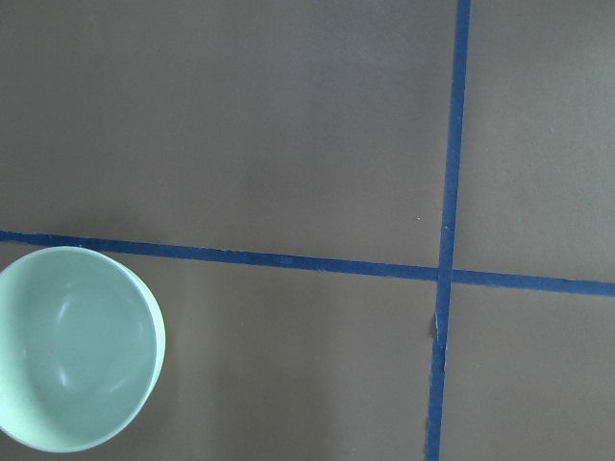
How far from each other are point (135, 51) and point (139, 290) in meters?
0.201

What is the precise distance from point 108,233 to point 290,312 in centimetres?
16.2

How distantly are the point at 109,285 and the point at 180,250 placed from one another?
6.1 cm

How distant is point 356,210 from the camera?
13.58 inches

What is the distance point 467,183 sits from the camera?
1.115ft

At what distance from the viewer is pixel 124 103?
36.6cm

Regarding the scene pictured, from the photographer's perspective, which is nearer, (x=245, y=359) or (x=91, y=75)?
(x=245, y=359)

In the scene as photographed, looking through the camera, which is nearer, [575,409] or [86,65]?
[575,409]

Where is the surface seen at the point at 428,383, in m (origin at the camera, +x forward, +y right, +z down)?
(0.333, 0.089, 0.116)

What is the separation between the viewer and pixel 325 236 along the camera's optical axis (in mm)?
346

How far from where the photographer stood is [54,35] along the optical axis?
1.229 ft

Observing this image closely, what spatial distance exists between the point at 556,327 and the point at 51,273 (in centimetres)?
37.8

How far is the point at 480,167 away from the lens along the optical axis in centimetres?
34.0

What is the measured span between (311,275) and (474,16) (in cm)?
23.9

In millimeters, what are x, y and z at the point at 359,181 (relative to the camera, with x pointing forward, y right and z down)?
(346, 40, -37)

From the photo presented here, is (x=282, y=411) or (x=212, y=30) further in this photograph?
(x=212, y=30)

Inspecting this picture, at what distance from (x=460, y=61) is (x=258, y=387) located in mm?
298

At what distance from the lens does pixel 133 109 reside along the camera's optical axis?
365 millimetres

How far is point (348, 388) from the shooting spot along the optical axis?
338 mm

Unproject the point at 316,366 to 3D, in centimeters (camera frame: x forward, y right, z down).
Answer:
(34.0, 0.6, 10.5)

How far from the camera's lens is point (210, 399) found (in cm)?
34.6
